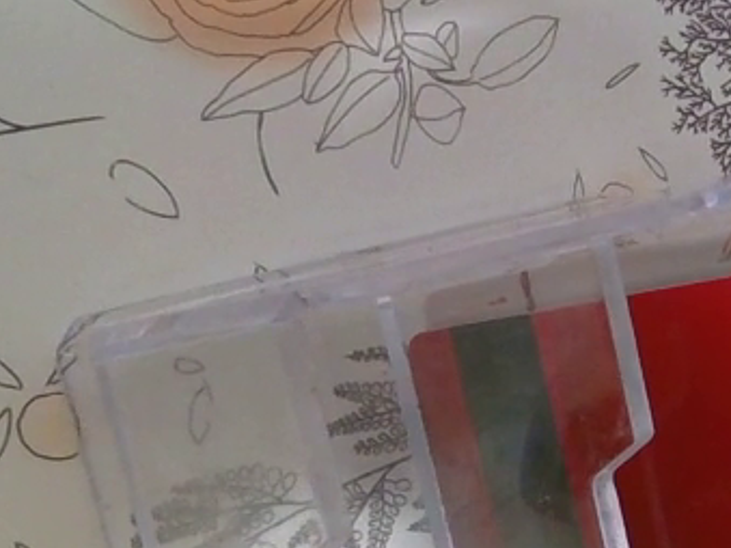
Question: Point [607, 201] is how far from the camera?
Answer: Around 14.8 cm.

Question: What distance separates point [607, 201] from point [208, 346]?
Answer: Around 7.4 cm.

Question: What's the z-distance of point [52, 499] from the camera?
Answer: Around 11.1 cm.

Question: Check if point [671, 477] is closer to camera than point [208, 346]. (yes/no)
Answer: Yes.

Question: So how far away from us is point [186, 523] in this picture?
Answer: Around 11.7 cm.

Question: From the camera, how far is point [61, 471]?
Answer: Around 11.2 cm.

